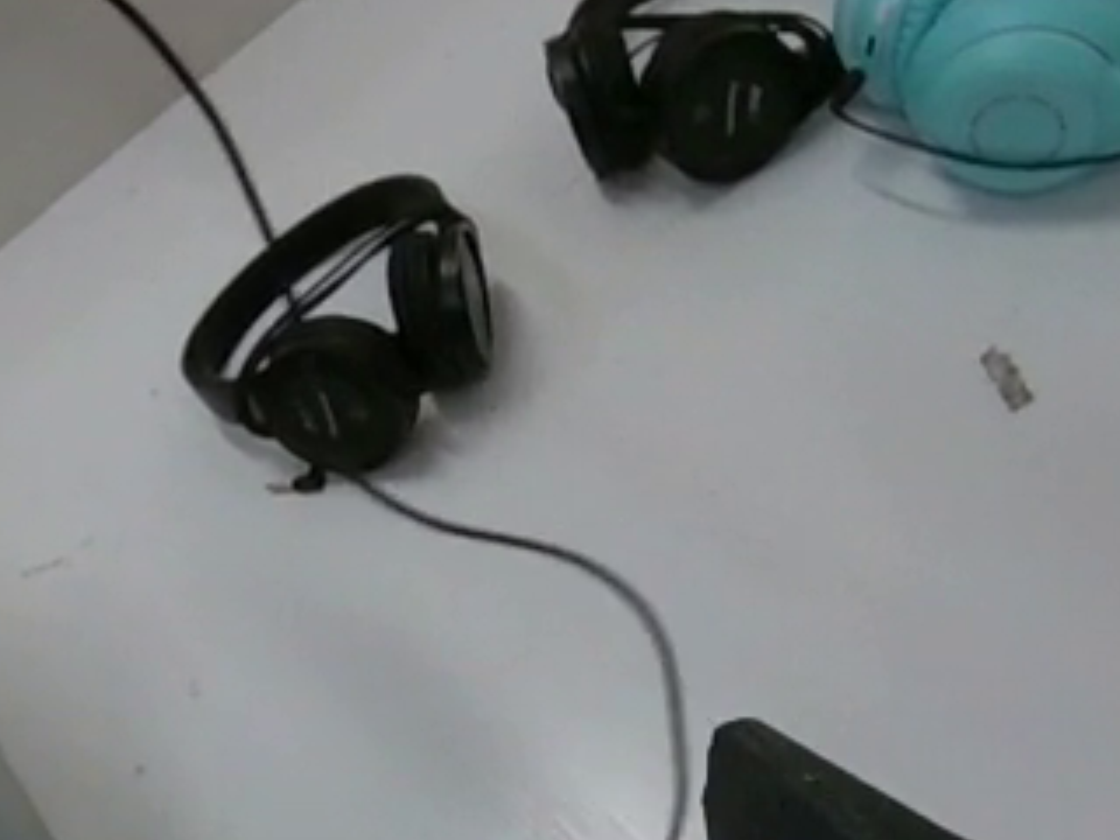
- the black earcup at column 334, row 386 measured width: 70mm
